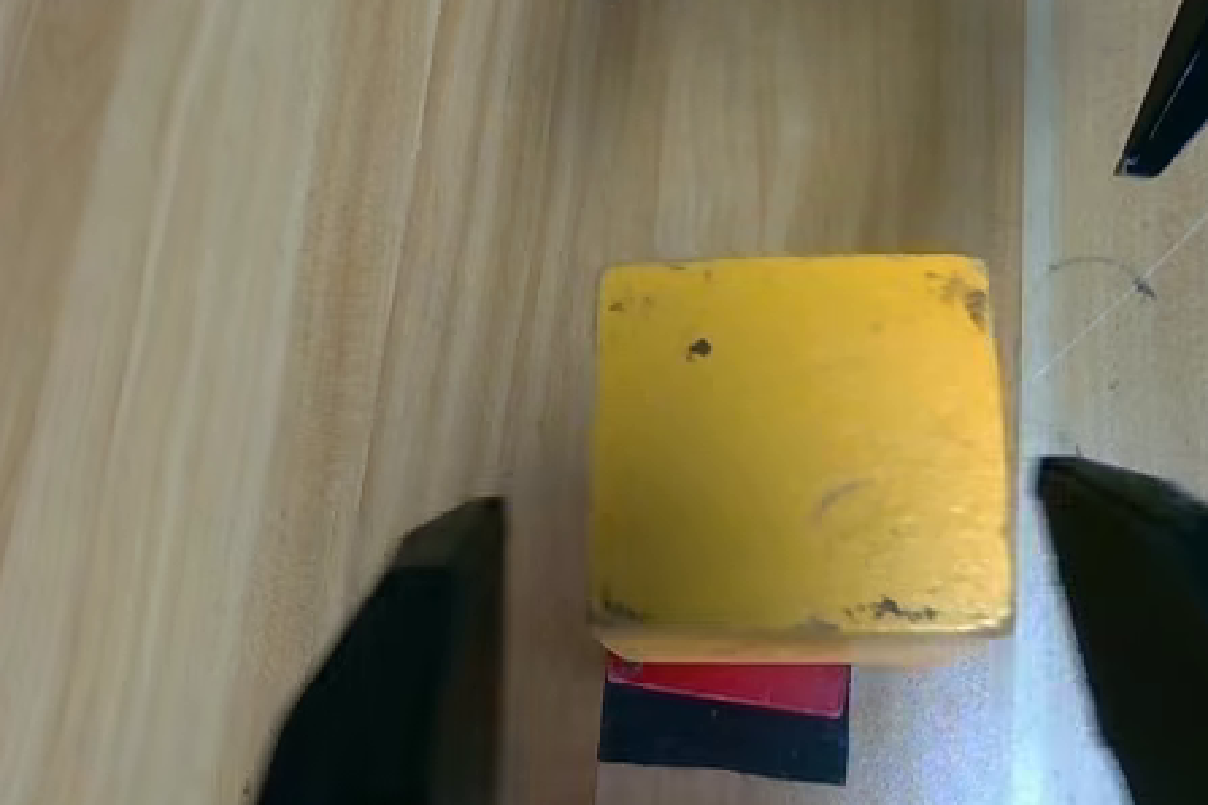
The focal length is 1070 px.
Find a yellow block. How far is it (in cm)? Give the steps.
Pixel: (801, 482)
Endpoints: (593, 459), (1003, 459)
Size in pixels = 1003 − 593 = 410 px
Actual size ≈ 3.8 cm
Distance from the camera = focal length × actual size ÷ size in pixels = 1070 × 3.8 ÷ 410 = 9.9 cm
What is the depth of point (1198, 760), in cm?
8.7
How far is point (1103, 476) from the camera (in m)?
0.113
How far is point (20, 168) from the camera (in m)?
0.257
